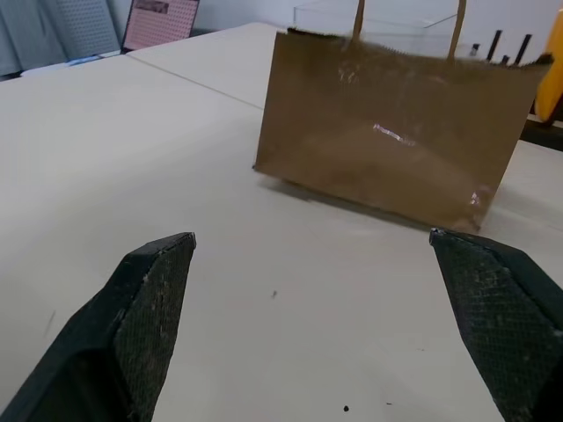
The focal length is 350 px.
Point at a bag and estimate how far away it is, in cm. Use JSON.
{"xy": [409, 135], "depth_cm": 26.9}
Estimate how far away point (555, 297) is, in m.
0.063
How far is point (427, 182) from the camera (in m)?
0.268
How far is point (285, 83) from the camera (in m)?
0.294
